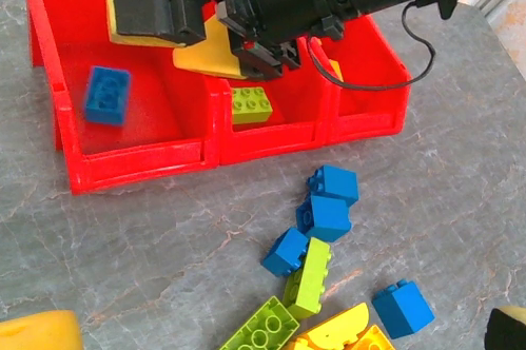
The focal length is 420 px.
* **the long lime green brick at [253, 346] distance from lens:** 306 millimetres
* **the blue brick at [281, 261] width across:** 29 millimetres
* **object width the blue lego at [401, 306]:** 42 millimetres
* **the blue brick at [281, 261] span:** 41 millimetres
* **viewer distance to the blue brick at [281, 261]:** 344 millimetres
